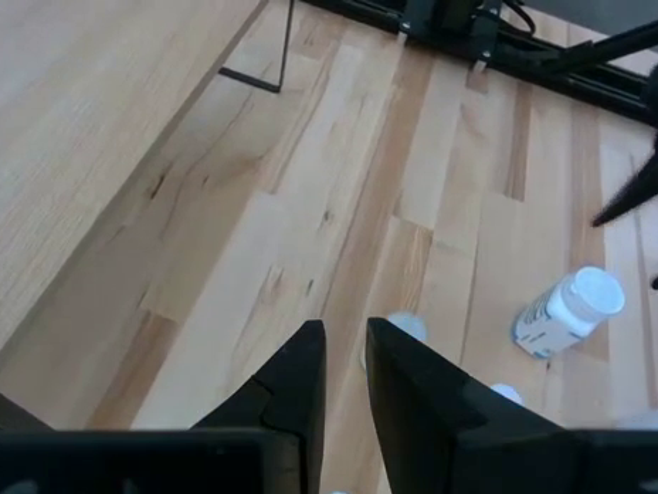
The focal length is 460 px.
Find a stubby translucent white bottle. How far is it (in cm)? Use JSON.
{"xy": [560, 318], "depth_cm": 34.7}
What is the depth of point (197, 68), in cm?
29.1
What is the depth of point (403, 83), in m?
0.555
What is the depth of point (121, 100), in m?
0.266
